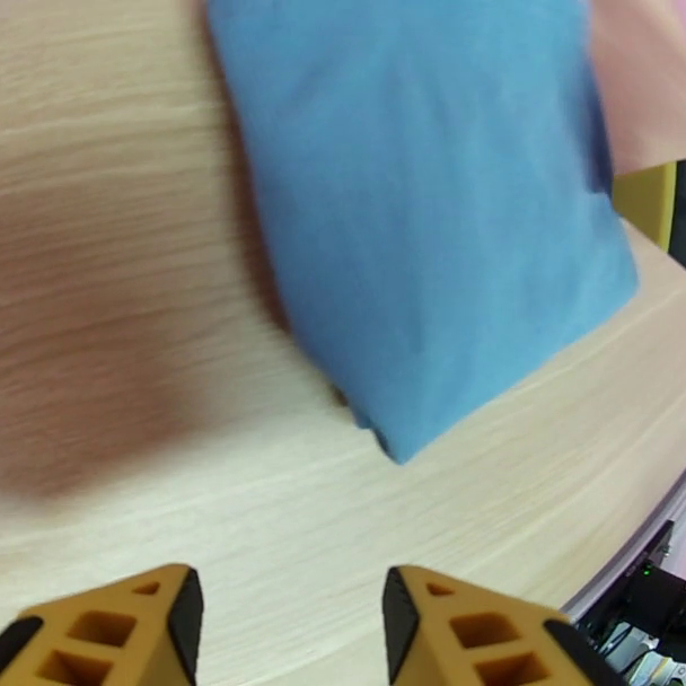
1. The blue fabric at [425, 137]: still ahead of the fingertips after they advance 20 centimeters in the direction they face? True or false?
False
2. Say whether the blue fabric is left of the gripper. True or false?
False
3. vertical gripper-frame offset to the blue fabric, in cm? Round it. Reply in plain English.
Measured in the wrist cam image, the blue fabric's vertical distance from the end effector's aim line is 8 centimeters up.
